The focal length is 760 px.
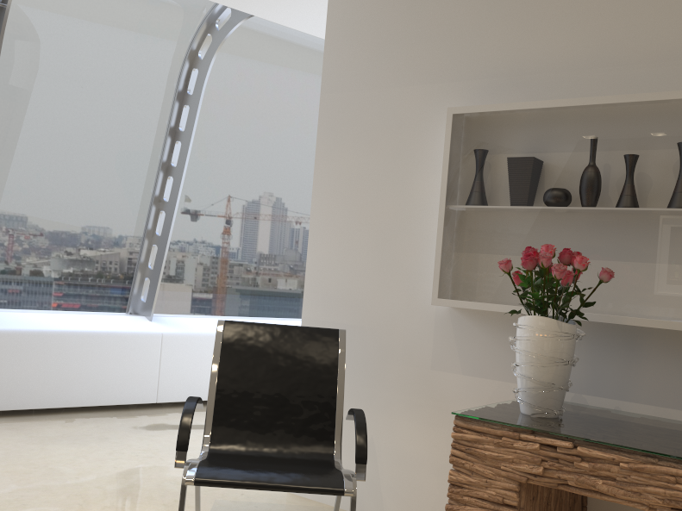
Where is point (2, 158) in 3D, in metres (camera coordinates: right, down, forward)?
(-2.46, -0.70, 5.50)

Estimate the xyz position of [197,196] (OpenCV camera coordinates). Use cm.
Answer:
(-125, -51, 659)

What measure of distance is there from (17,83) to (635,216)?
4.32 m

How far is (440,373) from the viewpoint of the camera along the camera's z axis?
370 centimetres

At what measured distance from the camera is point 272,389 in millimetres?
3514

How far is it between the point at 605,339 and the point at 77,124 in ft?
13.8

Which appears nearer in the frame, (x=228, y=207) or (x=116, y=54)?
(x=116, y=54)

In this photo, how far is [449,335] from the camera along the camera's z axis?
368cm

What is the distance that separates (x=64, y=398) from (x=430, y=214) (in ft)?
11.1

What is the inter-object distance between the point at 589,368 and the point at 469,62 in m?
1.54

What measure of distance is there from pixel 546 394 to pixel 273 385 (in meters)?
1.27

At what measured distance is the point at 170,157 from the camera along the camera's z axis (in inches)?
247

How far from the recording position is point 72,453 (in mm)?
4588

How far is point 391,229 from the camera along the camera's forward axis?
12.9 feet

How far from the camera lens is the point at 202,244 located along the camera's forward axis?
6.77m

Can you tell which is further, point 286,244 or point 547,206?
point 286,244

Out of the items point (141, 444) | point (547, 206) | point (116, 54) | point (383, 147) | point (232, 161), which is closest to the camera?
point (547, 206)

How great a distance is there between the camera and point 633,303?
304 centimetres

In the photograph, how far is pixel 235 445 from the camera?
338 cm

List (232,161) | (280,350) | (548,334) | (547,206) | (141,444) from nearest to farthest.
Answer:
(548,334)
(547,206)
(280,350)
(141,444)
(232,161)

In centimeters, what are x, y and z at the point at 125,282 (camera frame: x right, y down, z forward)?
(-183, 23, 643)

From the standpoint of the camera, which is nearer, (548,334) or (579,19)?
(548,334)

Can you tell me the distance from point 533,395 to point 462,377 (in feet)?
2.61
